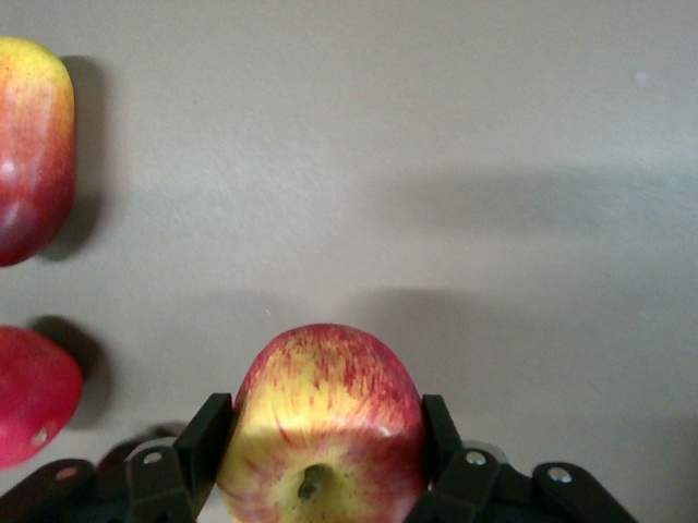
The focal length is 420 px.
Given the apple at <324, 421> and the spot at <426, 255>, the farther one from the lens is the spot at <426, 255>.
The range from the camera to the spot at <72, 274> is 0.260 m.
The spot at <674, 52> lies at roughly 0.206 m from the camera.
Comparing how far the spot at <399, 432> and the spot at <549, 190> are from the camera, the nearer is the spot at <399, 432>.
The camera is separated from the spot at <428, 170> by 0.227 m.
The camera sees the spot at <582, 388> at a depth of 0.236 m.
As the crow flies, the apple at <324, 421> to the spot at <426, 255> is 0.137 m.
